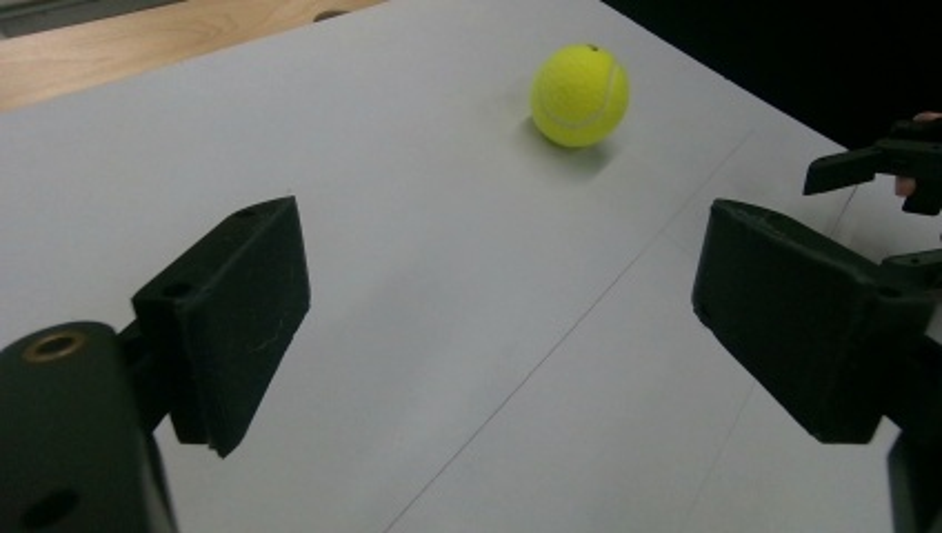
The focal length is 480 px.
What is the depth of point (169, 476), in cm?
17.7
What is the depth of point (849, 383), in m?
0.07
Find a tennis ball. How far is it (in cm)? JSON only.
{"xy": [580, 83], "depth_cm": 30.2}
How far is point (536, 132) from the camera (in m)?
0.35
